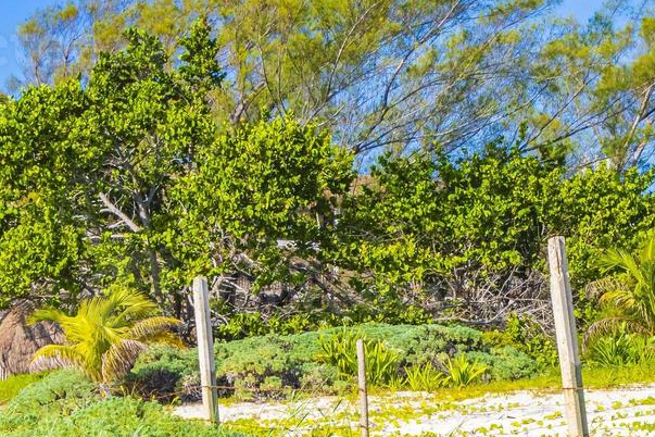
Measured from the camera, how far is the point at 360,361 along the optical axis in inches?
373

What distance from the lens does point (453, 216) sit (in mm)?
21584

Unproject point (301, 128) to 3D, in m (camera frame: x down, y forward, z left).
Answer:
(-1.52, 21.43, 0.42)

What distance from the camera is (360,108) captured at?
27036 mm

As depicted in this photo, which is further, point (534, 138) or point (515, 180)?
point (534, 138)

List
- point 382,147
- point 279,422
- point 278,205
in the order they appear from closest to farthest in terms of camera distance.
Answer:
point 279,422 → point 278,205 → point 382,147

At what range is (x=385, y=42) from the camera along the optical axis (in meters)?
26.7

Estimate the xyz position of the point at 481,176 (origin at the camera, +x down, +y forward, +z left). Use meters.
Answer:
(-0.75, 21.71, -2.73)

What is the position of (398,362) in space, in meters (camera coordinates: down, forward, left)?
(2.03, 17.25, -0.99)

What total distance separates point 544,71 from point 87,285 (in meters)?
11.5

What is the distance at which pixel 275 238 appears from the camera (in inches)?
827

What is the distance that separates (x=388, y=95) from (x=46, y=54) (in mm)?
11161

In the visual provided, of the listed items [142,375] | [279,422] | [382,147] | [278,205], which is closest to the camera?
[279,422]

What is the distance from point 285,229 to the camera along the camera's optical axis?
20.8 m

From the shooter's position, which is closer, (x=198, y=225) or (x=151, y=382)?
(x=151, y=382)

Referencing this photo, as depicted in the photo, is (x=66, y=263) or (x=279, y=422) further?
(x=66, y=263)

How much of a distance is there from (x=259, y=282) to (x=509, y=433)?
32.1 ft

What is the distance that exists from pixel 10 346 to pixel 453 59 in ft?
36.8

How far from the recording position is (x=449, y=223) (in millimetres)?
21584

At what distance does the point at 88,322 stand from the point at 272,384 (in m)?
2.56

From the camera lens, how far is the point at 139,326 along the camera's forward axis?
1814 cm

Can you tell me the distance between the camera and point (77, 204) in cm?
2277

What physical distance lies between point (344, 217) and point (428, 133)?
5761 millimetres
